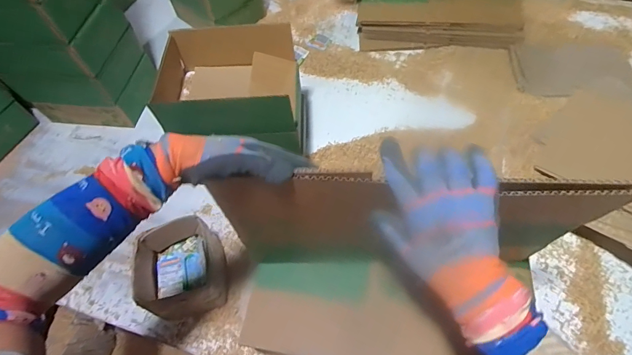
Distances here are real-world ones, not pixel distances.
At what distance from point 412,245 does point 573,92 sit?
678 mm

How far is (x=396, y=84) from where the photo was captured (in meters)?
0.97

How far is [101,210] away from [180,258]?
15.77 inches

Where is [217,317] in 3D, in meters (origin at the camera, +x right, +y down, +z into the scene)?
(-0.189, 0.270, 0.691)

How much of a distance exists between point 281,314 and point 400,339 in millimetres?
214

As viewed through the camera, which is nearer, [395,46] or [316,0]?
[395,46]

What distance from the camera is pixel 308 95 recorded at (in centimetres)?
96.0

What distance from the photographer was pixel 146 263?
67.3 cm

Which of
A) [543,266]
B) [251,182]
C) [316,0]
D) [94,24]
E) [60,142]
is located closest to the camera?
[251,182]

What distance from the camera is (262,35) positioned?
2.359 ft

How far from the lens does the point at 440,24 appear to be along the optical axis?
1010mm

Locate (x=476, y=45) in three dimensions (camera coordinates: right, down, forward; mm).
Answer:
(439, -361, 985)

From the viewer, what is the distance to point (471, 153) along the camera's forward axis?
1.110ft

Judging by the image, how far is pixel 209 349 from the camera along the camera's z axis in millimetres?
662

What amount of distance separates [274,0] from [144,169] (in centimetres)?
104.5

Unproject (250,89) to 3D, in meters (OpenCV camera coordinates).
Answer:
(-0.129, -0.174, 0.708)

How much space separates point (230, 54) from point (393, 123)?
422mm

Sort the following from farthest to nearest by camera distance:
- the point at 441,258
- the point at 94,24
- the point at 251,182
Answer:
the point at 94,24
the point at 251,182
the point at 441,258

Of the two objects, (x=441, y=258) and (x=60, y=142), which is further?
(x=60, y=142)

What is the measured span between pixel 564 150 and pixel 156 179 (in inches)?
29.08

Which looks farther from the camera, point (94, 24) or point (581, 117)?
point (94, 24)

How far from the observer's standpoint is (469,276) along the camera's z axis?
33.6 cm

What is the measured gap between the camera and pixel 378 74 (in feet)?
3.24
